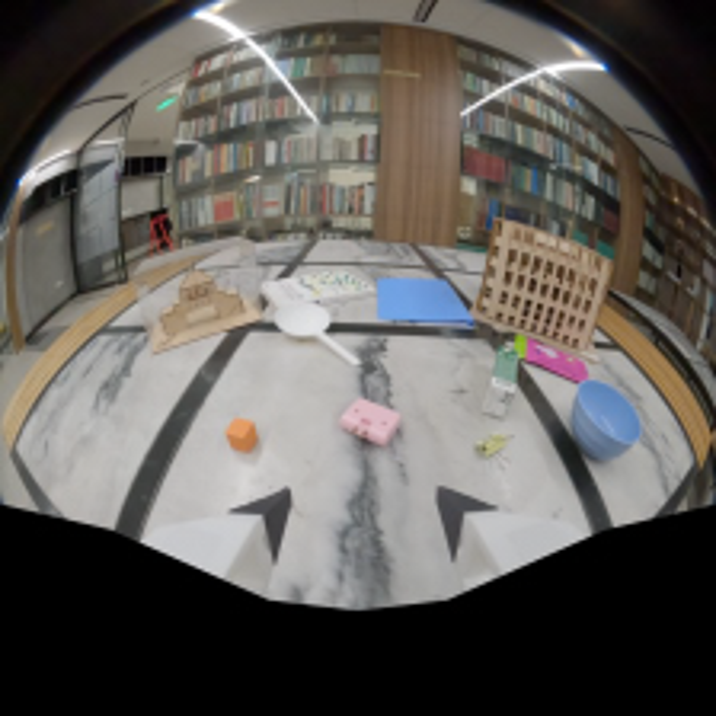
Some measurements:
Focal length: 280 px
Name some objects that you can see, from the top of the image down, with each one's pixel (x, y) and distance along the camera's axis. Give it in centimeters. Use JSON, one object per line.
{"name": "wooden grid rack", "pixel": [551, 289], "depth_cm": 53.6}
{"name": "blue folder", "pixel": [397, 298], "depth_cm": 73.4}
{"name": "wooden building model", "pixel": [199, 311], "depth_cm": 56.7}
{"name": "white ladle", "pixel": [305, 321], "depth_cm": 58.0}
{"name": "bright pink object", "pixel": [535, 353], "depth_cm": 52.5}
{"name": "pink cassette-shaped box", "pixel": [369, 420], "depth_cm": 34.5}
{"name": "orange cube", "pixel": [241, 433], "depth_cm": 30.4}
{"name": "small yellow-green toy", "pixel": [493, 442], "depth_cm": 32.2}

